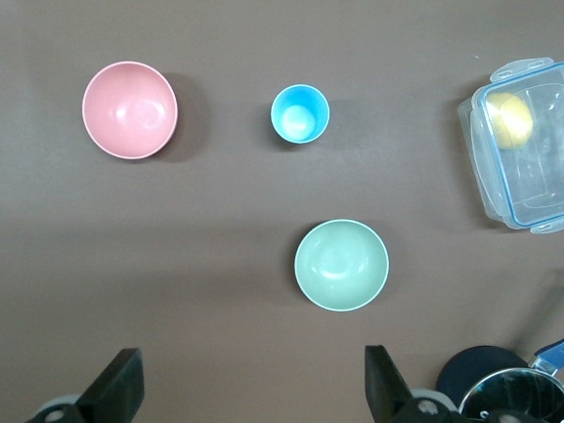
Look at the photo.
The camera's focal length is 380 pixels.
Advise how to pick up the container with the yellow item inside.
Grip it firmly by its opposite sides and keep it level so the item inside doesn't roll around.

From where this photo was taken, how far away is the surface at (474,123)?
0.531 metres

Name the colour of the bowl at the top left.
Pink

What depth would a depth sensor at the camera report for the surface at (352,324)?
0.606 metres

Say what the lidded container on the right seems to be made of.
Clear plastic

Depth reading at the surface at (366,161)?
0.584 metres

